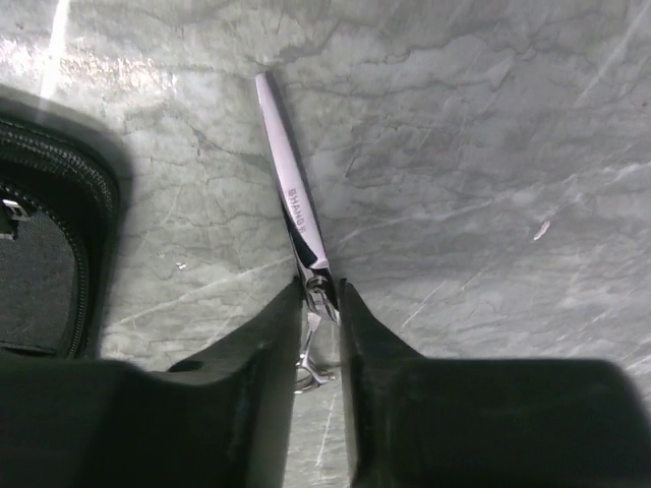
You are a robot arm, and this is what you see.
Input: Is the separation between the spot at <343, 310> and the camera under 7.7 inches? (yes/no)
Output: yes
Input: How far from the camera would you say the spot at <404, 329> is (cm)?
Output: 17.4 centimetres or so.
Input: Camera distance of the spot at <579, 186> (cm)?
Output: About 13.5 centimetres from the camera.
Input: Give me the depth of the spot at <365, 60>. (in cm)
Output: It's 10.0 centimetres away.
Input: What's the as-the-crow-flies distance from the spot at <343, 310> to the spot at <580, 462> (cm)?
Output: Roughly 8.6 centimetres.
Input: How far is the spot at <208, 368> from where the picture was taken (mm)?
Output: About 71 millimetres.
